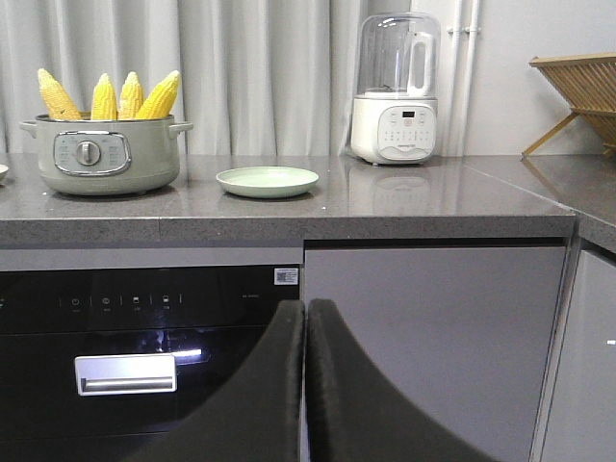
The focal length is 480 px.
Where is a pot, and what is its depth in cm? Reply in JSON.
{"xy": [89, 158], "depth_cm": 77.9}
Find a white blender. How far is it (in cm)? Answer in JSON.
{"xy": [395, 101], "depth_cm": 115.2}
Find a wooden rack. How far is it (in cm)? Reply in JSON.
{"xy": [582, 77], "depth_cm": 117.2}
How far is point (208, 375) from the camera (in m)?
0.838
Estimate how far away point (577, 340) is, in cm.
82.2
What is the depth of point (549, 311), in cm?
85.9
